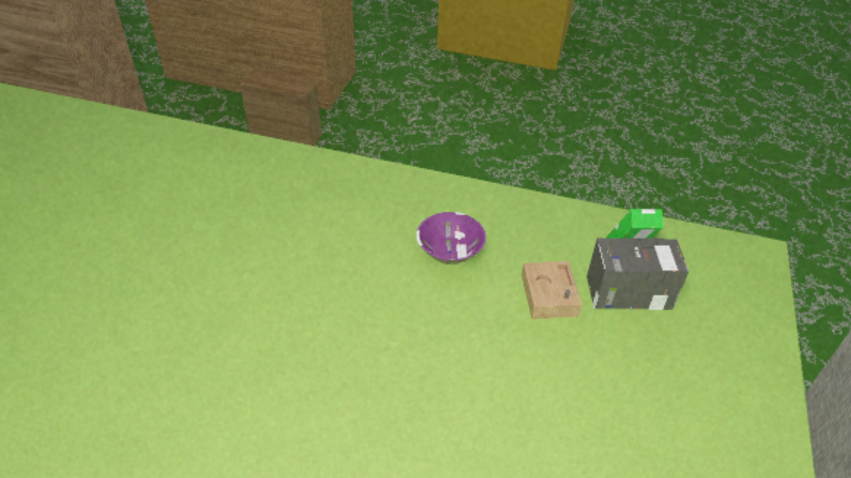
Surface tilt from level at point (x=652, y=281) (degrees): 90
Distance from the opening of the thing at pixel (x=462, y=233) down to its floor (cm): 3.0
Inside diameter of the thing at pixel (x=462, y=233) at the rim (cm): 9.3
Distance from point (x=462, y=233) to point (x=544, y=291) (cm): 16.6
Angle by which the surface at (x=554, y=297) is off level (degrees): 1
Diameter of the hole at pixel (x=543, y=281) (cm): 2.1
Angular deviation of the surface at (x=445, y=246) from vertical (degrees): 89
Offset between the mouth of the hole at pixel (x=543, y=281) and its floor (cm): 0.7
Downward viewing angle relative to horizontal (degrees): 44
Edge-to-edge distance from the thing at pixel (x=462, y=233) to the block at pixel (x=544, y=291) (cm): 6.1
